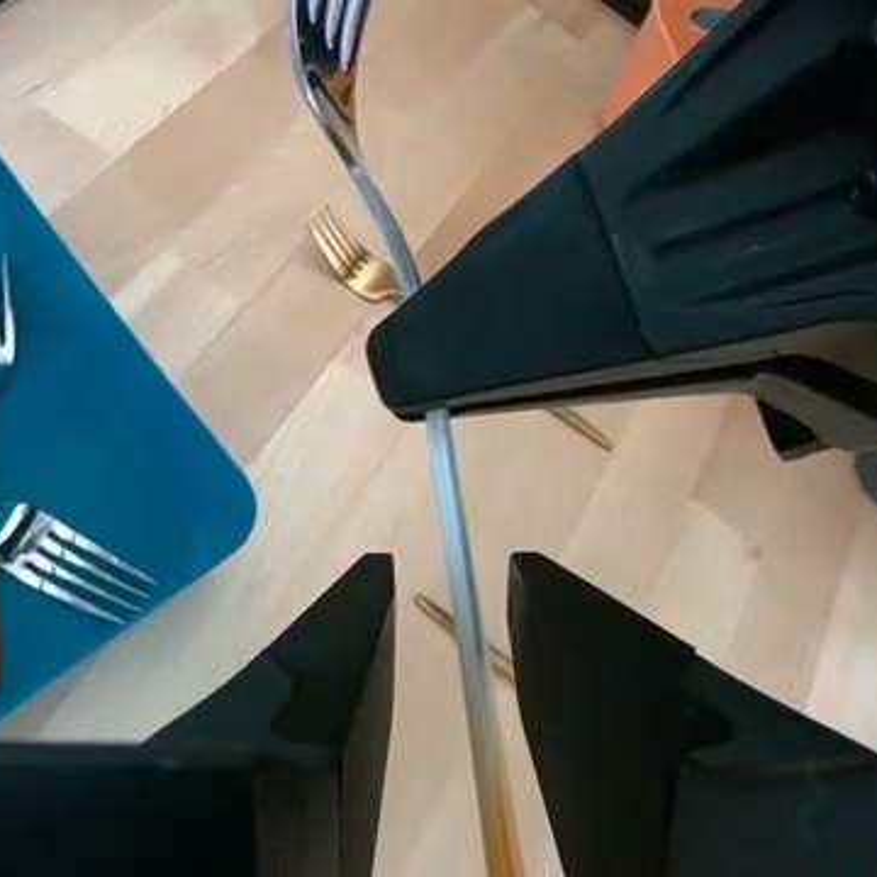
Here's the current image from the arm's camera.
If the robot finishes with the slim fork at pixel [52, 559] and moves on to the gold fork at pixel [364, 271], is its sideways motion in the image to the left or right?
A) right B) left

A

Told to pick the object farther right in the photo, which should the robot choose: the gold fork at pixel [364, 271] or the slim fork at pixel [52, 559]?
A) the gold fork B) the slim fork

A

Which is safer from a crop that removes the top part of the photo, the gold fork at pixel [364, 271] or the slim fork at pixel [52, 559]?
A) the slim fork B) the gold fork

A

